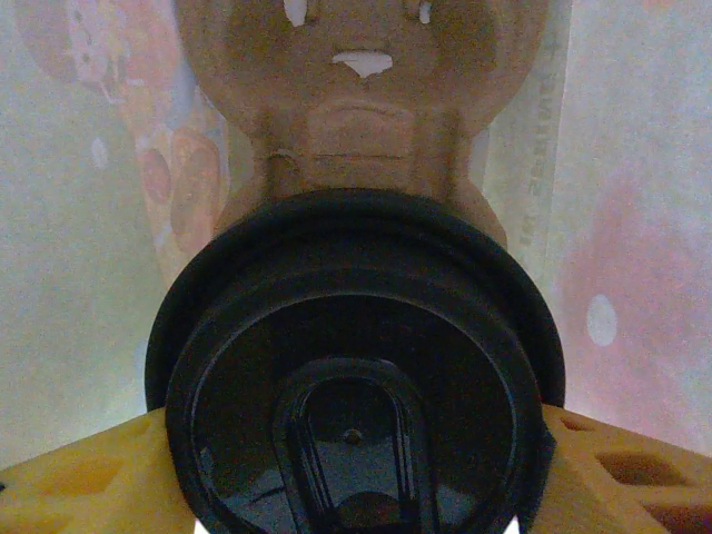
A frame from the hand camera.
distance camera to the brown pulp carrier @ (x=356, y=99) ... 10.1 cm
the takeout coffee @ (x=354, y=334) z distance from camera ... 7.4 cm
the surface at (x=322, y=176) distance from viewpoint ... 10.6 cm
distance from camera to the surface at (x=379, y=297) ... 7.2 cm
line length the brown pulp carrier @ (x=356, y=99) to the takeout coffee @ (x=354, y=334) ... 5.7 cm
